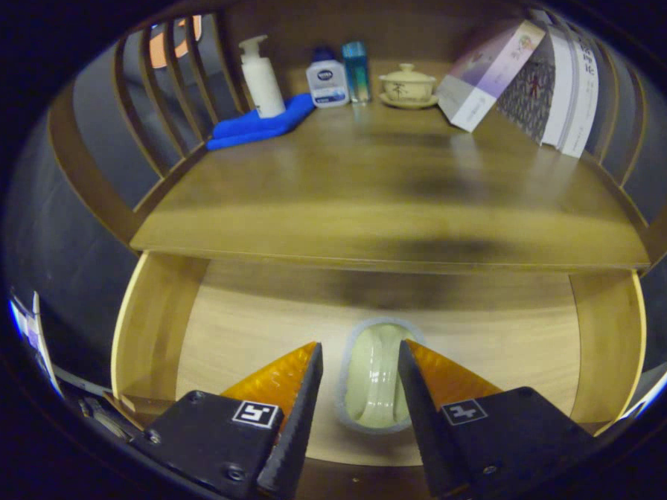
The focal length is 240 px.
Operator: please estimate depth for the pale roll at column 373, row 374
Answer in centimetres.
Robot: Close to 16.8 centimetres.
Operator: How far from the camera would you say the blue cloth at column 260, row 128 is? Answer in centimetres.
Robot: Close to 26.8 centimetres.
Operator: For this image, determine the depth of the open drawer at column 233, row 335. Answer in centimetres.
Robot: 23.2 centimetres or so.
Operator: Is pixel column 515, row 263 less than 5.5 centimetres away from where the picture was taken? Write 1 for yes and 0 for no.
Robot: 0
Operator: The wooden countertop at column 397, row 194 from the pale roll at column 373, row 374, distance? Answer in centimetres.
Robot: It comes to 16.2 centimetres.
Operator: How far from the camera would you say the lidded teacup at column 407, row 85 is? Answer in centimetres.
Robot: Roughly 23.0 centimetres from the viewpoint.
